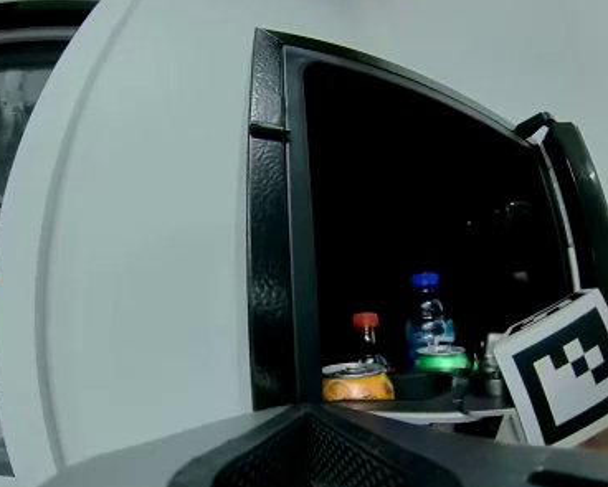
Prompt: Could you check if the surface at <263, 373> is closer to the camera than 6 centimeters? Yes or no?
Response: No

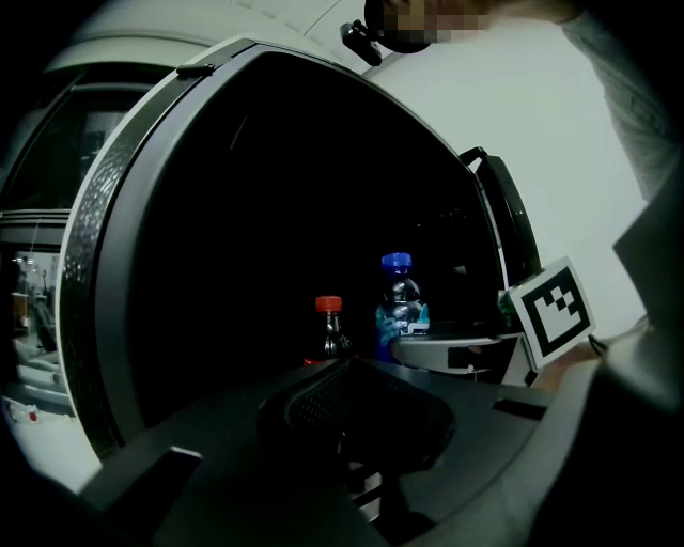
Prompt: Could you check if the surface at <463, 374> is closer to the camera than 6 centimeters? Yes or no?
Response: No

